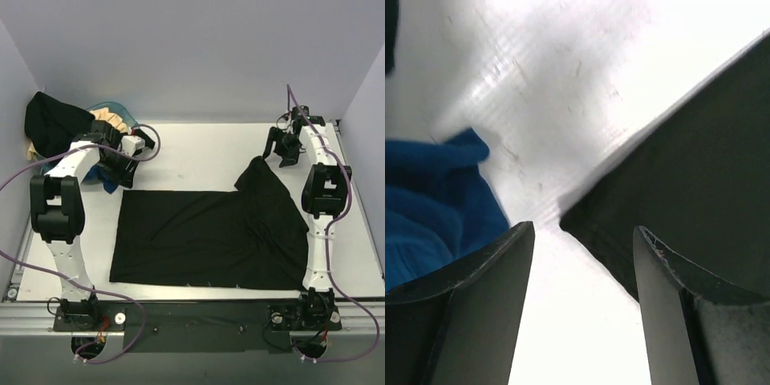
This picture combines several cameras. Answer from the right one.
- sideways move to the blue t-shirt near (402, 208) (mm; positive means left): 71
